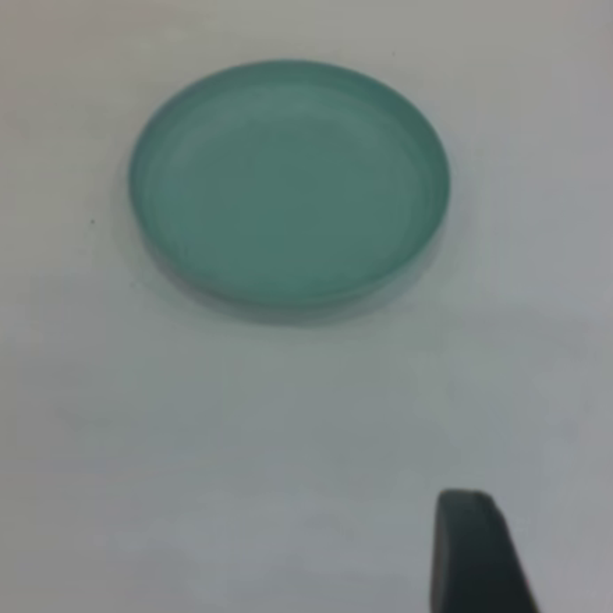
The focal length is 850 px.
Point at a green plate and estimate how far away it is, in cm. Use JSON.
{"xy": [289, 180], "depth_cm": 55.1}
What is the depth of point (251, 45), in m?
0.624
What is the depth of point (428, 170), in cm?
54.6
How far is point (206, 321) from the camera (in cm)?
50.2
